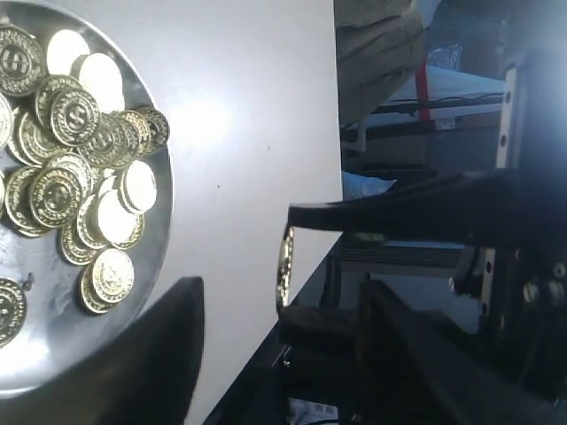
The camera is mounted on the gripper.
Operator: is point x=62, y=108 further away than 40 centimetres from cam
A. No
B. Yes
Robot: A
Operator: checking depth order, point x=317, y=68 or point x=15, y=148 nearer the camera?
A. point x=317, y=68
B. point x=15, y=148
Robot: B
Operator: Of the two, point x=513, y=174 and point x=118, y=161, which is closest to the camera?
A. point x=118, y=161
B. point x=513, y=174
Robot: B
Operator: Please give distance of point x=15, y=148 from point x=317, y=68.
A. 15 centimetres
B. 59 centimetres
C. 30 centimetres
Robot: B
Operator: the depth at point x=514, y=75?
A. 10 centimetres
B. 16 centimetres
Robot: B
